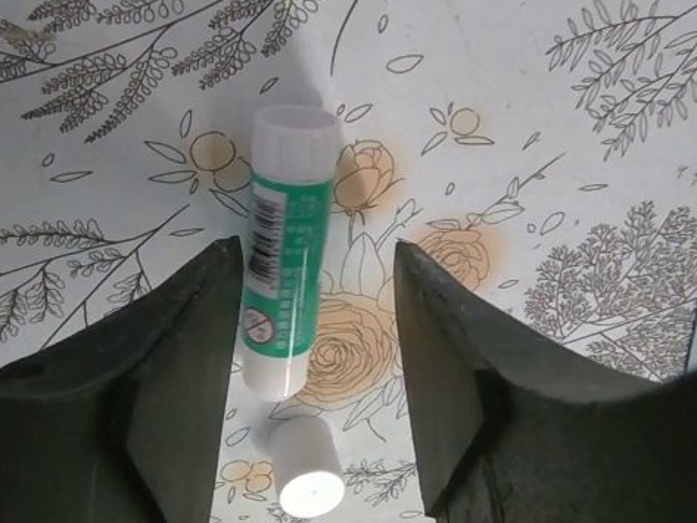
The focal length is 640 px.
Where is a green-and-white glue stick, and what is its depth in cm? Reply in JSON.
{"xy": [285, 236], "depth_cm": 14.3}
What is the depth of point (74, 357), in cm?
7.8
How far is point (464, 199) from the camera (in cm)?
17.2
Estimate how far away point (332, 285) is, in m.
0.175
